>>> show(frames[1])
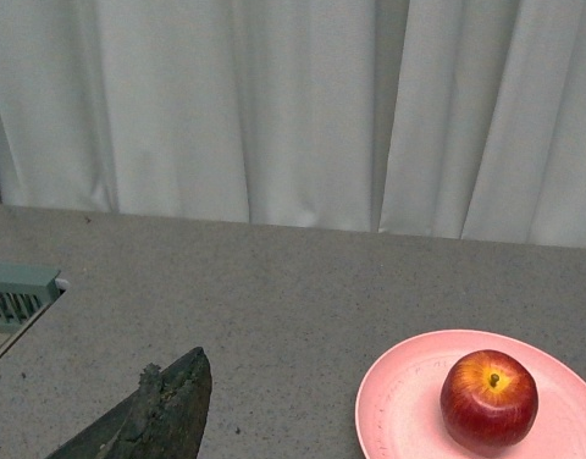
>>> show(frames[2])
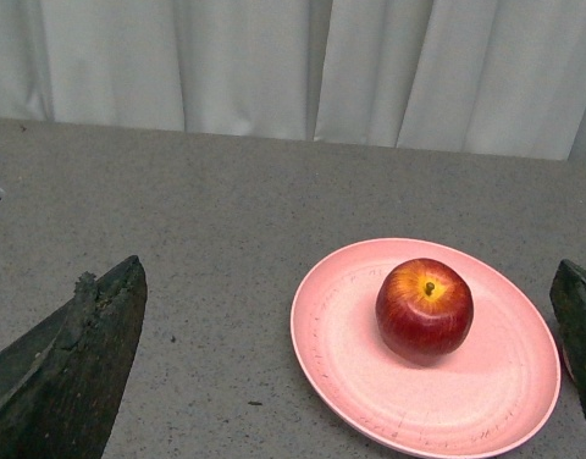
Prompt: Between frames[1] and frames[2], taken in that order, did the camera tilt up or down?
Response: Down

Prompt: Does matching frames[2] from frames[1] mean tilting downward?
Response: Yes

